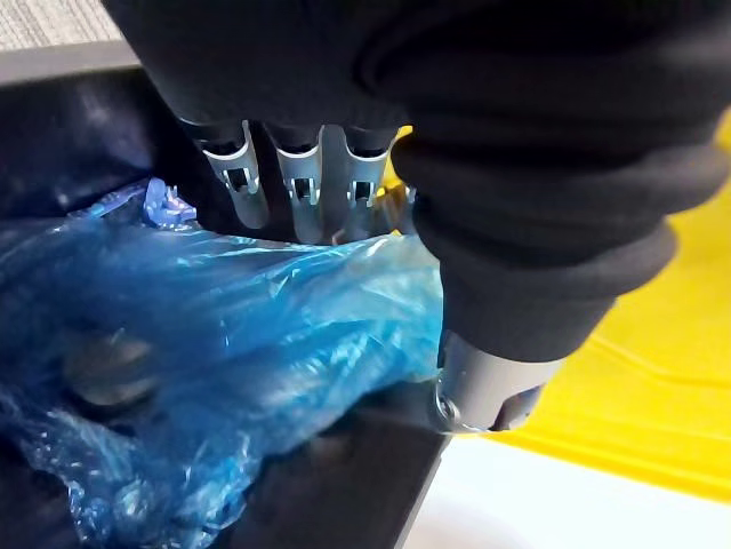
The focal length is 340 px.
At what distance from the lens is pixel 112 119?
0.628ft

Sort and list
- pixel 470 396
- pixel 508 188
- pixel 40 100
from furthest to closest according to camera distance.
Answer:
1. pixel 40 100
2. pixel 470 396
3. pixel 508 188

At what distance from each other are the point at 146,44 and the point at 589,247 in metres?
0.089

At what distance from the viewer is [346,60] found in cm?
6.3

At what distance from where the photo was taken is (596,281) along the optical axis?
64mm

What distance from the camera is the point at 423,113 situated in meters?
0.064

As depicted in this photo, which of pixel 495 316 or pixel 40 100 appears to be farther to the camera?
pixel 40 100

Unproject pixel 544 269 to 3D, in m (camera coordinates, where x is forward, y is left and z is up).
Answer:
(0.064, -0.031, 0.003)

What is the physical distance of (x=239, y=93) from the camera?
3.01 inches

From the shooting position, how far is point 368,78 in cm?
6.5

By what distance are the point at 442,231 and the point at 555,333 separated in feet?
0.118

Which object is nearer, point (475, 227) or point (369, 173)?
point (475, 227)

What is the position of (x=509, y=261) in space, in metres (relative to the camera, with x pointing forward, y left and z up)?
(0.066, -0.026, 0.005)

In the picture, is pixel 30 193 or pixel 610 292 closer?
pixel 610 292

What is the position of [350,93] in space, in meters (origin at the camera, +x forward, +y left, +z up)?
(0.070, 0.005, 0.039)

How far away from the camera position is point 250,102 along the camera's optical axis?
0.079 m

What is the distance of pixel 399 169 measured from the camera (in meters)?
0.078

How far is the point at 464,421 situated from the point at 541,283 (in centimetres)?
7.3

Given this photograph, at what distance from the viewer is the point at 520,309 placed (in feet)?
0.244

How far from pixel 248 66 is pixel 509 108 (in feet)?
0.170

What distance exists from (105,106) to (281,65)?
17.6 cm

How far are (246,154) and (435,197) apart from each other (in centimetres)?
9.1

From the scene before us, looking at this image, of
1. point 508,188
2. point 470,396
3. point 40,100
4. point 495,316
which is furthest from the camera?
point 40,100
